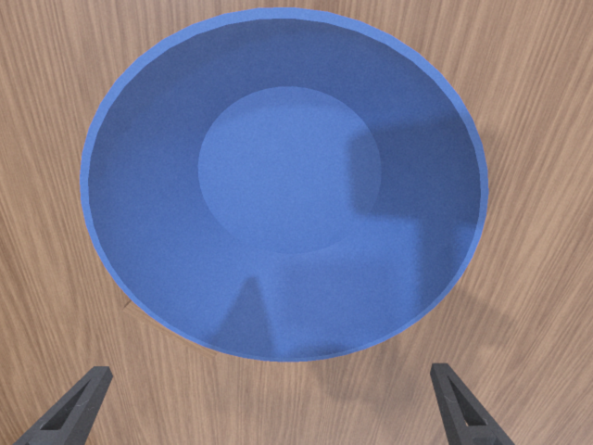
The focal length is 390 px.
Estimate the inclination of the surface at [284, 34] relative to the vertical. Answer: Approximately 29°
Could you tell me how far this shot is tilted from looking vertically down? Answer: Approximately 32°
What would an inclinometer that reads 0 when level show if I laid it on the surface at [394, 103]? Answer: Approximately 54°
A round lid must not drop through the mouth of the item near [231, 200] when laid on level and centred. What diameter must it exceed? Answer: Approximately 154 mm
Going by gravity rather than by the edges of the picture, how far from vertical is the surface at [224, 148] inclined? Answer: Approximately 90°
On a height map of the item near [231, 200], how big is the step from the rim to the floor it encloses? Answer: Approximately 48 mm
